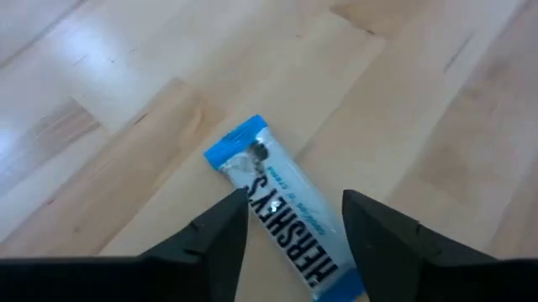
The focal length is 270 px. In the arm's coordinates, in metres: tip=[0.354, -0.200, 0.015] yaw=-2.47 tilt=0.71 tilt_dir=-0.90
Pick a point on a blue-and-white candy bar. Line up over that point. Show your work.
Blue-and-white candy bar: at (277, 210)
Going straight down, the gripper lands at: (294, 206)
Offset right in the picture: about -0.008 m
Offset up in the picture: about -0.002 m
Picture right, in the arm's axes = (cos(yaw), sin(yaw)) = (cos(-2.47), sin(-2.47)) = (-0.783, -0.622)
Picture up, in the arm's axes = (-sin(yaw), cos(yaw)) = (0.622, -0.783)
Move = offset right * picture right + offset up * picture up = -0.008 * (-0.783, -0.622) + (-0.002) * (0.622, -0.783) = (0.005, 0.007) m
Target = tip + move = (0.354, -0.200) + (0.005, 0.007) = (0.359, -0.193) m
Length of the move = sqrt(0.005^2 + 0.007^2) = 0.009 m
Lined up already (within 0.02 m)? 0.009 < 0.02, so yes
